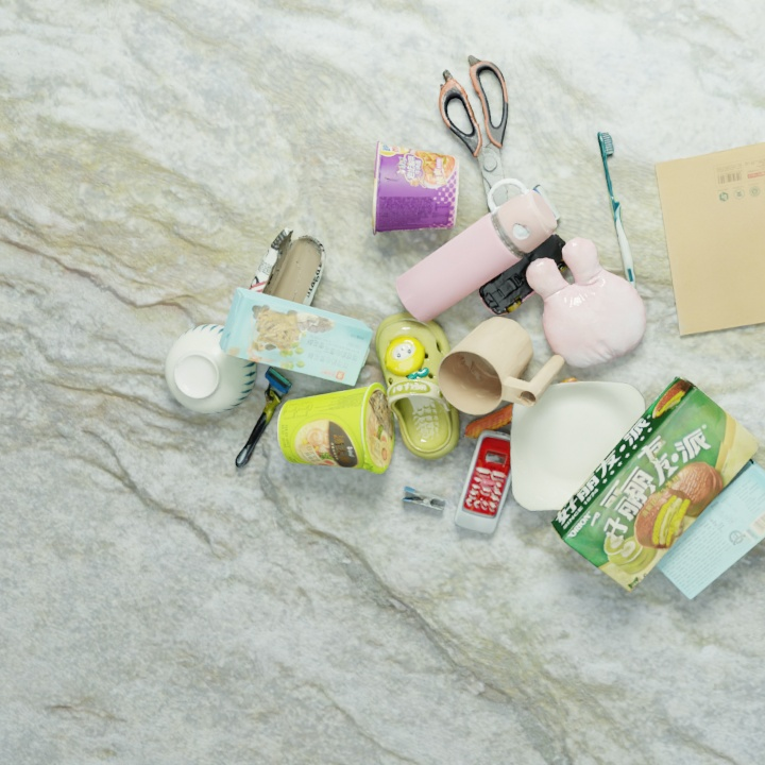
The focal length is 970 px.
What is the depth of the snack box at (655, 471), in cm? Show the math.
Opposite edges: (722, 409), (586, 560)
Real span across the line of sight ≈ 24.1 cm
Span in pixels = sqrt((722 - 586)^2 + (560 - 409)^2) = 203 px
Depth = focal length * real span / span in pixels = 970 * 24.1 / 203 = 115.2 cm
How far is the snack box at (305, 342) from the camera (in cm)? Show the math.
Opposite edges: (226, 318), (366, 356)
Real span across the line of sight ≈ 17.7 cm
Span in pixels = sqrt((366 - 226)^2 + (356 - 318)^2) = 145 px
Depth = focal length * real span / span in pixels = 970 * 17.7 / 145 = 118.4 cm
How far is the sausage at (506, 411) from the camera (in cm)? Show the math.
Opposite edges: (463, 433), (577, 381)
Real span across the line of sight ≈ 15.5 cm
Span in pixels = sqrt((577 - 463)^2 + (433 - 381)^2) = 125 px
Depth = focal length * real span / span in pixels = 970 * 15.5 / 125 = 120.3 cm
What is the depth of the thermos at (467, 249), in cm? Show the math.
Opposite edges: (404, 307), (550, 204)
Real span across the line of sight ≈ 20.8 cm
Span in pixels = sqrt((550 - 404)^2 + (307 - 204)^2) = 179 px
Depth = focal length * real span / span in pixels = 970 * 20.8 / 179 = 112.7 cm
